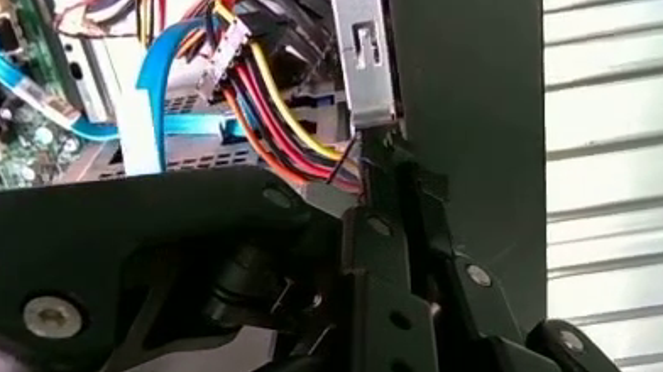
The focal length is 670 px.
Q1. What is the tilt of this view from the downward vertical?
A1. 25°

